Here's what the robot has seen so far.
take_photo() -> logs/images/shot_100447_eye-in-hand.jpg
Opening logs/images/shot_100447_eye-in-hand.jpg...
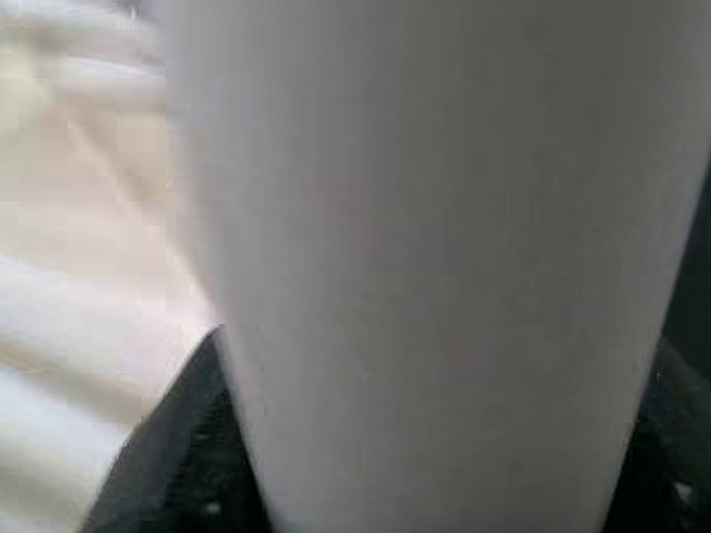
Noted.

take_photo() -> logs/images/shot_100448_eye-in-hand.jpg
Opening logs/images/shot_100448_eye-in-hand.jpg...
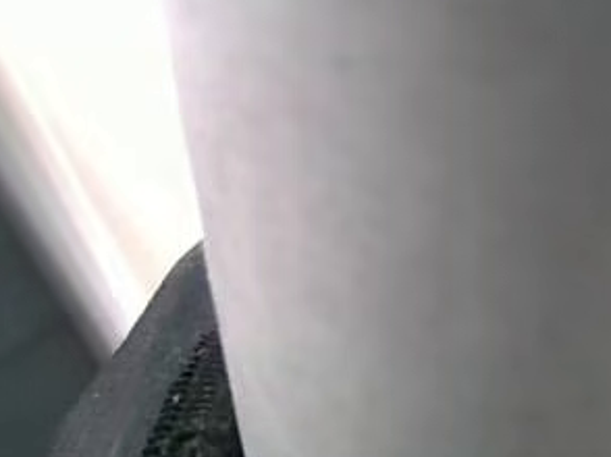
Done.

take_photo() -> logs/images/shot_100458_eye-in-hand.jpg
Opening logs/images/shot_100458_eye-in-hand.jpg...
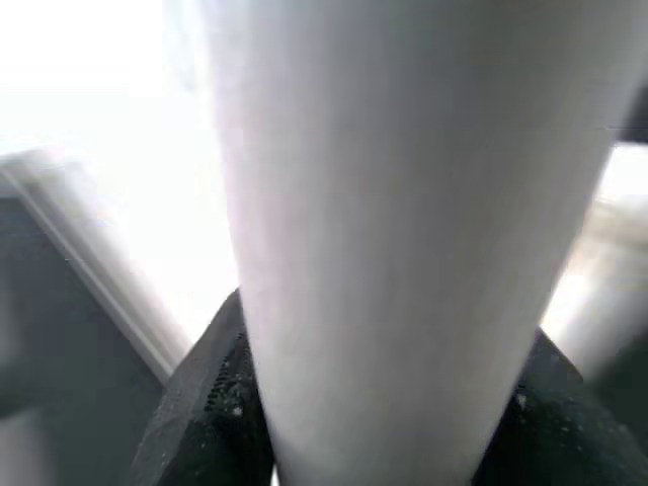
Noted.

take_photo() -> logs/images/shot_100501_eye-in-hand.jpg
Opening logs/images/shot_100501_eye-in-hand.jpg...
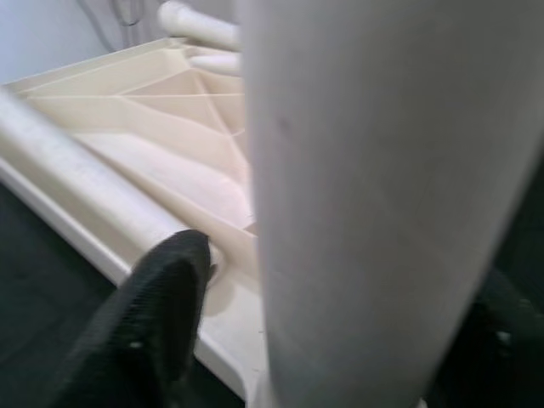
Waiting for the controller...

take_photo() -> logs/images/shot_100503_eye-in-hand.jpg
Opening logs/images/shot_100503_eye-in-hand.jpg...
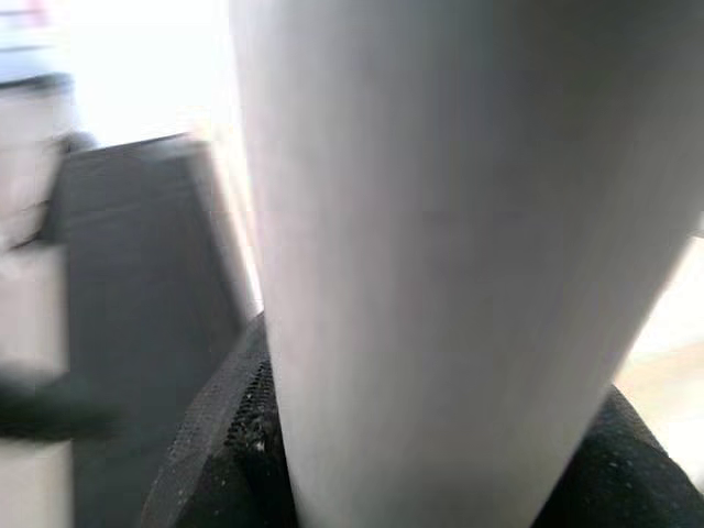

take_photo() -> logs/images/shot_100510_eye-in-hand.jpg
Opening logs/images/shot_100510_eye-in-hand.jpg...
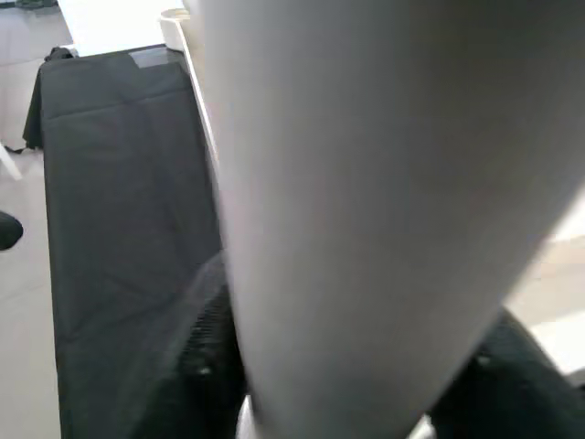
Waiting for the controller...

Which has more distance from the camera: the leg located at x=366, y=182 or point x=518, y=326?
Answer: Point x=518, y=326.
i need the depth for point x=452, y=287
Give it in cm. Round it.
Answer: 5cm.
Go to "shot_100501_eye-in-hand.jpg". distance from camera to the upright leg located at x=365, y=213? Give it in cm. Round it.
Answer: 5cm.
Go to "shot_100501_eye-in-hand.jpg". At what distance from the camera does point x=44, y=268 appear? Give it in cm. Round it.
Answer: 20cm.
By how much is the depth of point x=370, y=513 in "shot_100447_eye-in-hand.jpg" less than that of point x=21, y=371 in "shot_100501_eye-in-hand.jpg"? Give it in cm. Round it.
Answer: 10cm.
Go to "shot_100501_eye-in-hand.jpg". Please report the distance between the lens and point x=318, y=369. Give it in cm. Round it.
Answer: 6cm.
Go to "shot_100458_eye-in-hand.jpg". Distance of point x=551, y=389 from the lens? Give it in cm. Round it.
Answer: 6cm.
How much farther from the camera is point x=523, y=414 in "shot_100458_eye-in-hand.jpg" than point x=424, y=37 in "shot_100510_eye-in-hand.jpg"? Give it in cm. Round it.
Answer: 2cm.
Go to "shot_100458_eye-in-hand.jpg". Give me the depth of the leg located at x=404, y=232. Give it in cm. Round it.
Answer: 5cm.
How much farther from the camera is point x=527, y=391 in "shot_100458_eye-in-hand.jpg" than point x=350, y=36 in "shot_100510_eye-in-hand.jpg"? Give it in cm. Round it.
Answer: 2cm.
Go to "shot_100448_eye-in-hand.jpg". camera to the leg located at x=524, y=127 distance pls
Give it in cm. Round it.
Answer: 5cm.
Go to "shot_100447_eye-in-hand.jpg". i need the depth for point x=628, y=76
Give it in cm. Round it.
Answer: 5cm.
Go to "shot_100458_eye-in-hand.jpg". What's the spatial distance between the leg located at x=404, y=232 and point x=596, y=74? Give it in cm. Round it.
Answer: 3cm.
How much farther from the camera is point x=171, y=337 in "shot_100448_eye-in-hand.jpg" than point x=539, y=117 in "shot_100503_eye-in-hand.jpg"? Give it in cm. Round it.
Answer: 3cm.
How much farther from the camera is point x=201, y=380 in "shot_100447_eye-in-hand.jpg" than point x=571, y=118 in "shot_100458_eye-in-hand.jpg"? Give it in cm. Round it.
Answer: 2cm.
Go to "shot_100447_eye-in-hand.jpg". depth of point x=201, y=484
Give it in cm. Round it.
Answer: 6cm.
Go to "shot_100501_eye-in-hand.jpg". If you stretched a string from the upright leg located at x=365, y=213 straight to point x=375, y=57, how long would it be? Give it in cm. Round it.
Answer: 2cm.
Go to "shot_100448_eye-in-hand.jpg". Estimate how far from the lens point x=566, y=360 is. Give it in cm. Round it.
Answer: 6cm.
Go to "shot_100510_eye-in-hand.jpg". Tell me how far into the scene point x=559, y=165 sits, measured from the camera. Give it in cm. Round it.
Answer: 4cm.
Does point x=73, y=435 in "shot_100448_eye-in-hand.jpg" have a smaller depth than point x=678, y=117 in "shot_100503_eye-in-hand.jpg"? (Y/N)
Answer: N.
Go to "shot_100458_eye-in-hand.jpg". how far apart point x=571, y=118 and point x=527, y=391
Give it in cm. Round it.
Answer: 4cm.
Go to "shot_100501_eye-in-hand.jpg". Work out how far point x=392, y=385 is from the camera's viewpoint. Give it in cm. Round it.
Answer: 6cm.
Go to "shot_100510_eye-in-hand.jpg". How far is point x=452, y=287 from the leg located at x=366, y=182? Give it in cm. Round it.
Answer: 2cm.
